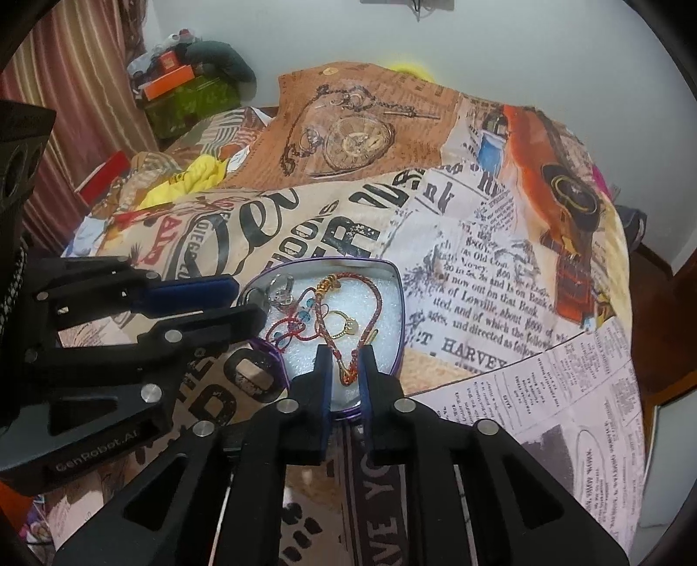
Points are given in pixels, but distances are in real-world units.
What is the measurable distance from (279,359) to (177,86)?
153.0 centimetres

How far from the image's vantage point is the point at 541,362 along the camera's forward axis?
0.471 feet

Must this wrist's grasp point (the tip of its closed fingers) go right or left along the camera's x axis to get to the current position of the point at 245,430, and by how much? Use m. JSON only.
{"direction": "left", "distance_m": 0.029}

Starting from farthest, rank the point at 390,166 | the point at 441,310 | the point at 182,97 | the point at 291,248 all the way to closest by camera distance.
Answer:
the point at 182,97 > the point at 390,166 > the point at 291,248 > the point at 441,310

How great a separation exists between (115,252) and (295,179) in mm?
308

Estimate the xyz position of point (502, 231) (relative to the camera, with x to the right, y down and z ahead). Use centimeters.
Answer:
(14.4, -4.9, 20.4)

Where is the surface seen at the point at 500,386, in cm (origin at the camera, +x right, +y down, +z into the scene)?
(10.2, 6.3, 14.0)

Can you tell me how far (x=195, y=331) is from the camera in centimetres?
9.7

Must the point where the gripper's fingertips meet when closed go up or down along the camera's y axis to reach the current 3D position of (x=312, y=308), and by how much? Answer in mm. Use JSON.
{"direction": "up", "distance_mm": 24}

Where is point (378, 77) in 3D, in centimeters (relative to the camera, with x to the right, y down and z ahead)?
(8.7, -46.9, 46.1)

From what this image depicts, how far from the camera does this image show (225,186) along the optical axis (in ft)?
1.519

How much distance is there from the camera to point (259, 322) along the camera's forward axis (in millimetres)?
124

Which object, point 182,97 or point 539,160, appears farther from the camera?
point 182,97

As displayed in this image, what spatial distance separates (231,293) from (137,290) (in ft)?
0.173

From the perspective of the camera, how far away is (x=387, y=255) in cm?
20.8

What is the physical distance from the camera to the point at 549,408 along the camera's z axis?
4.77 inches

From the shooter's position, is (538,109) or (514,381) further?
(538,109)

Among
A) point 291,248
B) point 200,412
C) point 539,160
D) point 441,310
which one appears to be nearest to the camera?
point 200,412

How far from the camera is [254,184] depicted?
1.473ft

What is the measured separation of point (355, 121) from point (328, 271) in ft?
1.290

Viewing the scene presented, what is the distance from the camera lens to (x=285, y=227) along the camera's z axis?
25.2 cm

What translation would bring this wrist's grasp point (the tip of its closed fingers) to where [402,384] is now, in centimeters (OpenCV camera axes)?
(3.6, 2.1, 2.2)

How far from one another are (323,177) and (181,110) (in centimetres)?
126.5

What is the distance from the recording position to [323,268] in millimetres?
170

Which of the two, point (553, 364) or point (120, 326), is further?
point (120, 326)

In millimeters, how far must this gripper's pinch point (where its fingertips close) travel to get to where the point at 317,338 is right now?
25

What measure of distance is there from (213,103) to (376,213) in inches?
60.83
